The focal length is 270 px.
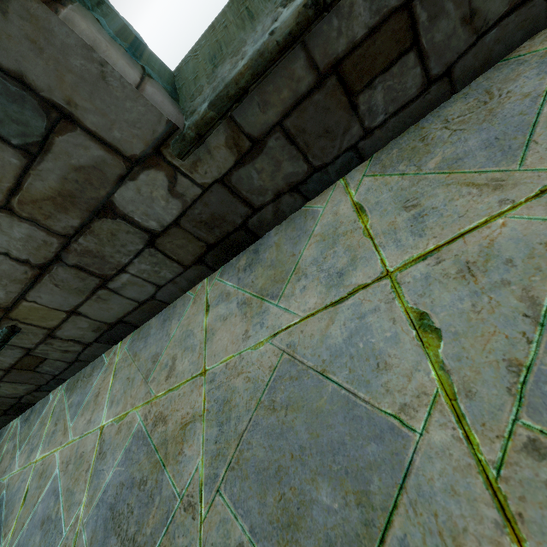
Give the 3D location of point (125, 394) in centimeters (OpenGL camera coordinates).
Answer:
(-116, -95, -214)

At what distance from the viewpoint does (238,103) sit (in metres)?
1.24

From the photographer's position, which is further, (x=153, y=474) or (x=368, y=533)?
(x=153, y=474)

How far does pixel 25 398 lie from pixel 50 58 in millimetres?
3717

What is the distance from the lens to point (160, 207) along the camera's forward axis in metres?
1.59

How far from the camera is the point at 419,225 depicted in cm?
121

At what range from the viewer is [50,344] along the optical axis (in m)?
2.42

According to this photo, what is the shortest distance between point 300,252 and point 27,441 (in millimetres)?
3684

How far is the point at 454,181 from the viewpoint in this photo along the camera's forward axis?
3.94 ft

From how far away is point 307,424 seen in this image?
1146 millimetres

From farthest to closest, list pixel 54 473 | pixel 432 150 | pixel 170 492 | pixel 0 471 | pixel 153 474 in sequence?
pixel 0 471, pixel 54 473, pixel 153 474, pixel 170 492, pixel 432 150

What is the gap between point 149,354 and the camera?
2.17m

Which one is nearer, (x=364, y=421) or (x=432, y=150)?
(x=364, y=421)

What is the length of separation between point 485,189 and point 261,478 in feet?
4.97

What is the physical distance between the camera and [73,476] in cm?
210

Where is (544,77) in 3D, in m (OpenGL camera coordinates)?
(1.14, 0.83, -1.15)

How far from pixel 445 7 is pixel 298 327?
1507mm

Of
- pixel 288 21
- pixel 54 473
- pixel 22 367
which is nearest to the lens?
pixel 288 21

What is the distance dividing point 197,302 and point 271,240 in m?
0.75

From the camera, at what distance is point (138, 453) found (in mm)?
1736

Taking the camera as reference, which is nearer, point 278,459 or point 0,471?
point 278,459

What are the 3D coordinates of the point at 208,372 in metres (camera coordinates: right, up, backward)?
(-0.39, -0.60, -1.65)

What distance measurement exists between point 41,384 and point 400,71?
4.11 m
